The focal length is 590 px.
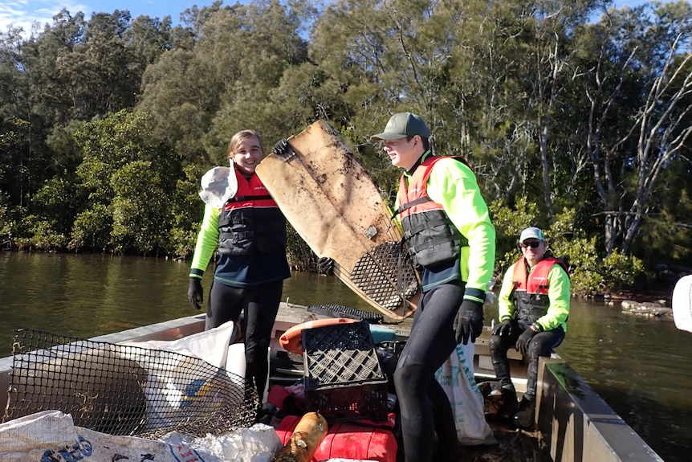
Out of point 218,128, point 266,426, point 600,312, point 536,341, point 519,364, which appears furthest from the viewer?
point 218,128

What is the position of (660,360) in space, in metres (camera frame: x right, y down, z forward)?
(5.95, 2.44, 11.16)

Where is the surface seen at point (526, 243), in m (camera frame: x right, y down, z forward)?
(1.54, 0.10, 5.04)

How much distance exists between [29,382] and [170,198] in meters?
32.2

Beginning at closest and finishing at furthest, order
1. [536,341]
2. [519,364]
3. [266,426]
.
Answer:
[266,426] → [536,341] → [519,364]

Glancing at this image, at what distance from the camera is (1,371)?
265 centimetres

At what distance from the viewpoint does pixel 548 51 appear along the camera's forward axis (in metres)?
26.1

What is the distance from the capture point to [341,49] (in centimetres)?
2942

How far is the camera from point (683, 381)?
9430mm

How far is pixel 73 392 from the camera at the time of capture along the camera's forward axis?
277 cm

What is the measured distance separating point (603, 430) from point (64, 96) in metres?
52.3

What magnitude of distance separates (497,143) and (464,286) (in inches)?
922

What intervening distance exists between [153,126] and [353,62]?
13880mm

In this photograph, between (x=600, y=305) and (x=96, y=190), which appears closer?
(x=600, y=305)

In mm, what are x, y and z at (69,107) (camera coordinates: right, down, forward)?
(-22187, -9918, 47312)

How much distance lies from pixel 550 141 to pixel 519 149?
3891 mm

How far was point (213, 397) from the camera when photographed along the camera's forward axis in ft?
9.96

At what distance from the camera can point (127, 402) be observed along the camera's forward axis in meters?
3.06

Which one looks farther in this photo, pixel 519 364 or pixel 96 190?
pixel 96 190

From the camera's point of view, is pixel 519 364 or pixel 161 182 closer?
pixel 519 364

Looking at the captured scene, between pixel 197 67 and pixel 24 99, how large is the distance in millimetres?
14967

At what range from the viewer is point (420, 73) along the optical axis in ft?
87.0

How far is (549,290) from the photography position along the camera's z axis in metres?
4.92
